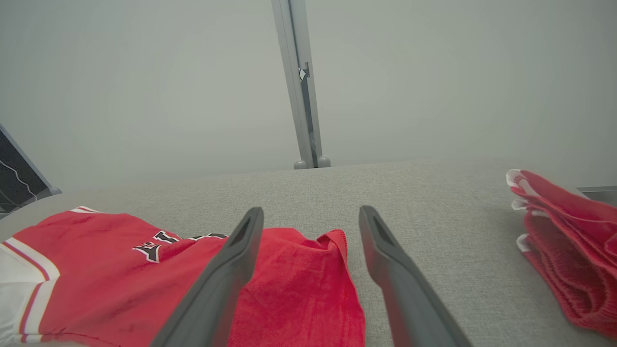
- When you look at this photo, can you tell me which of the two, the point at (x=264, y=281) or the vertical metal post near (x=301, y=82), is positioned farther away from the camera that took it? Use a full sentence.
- Between the point at (x=264, y=281) and the vertical metal post near (x=301, y=82), the more distant from the lens is the vertical metal post near (x=301, y=82).
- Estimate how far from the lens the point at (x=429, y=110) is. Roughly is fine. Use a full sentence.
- The camera is separated from the point at (x=429, y=110) by 63 cm.
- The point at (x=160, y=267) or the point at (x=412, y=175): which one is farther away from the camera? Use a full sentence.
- From the camera's viewpoint, the farther of the point at (x=160, y=267) and the point at (x=412, y=175) is the point at (x=412, y=175).
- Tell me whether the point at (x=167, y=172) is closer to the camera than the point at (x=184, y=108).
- No
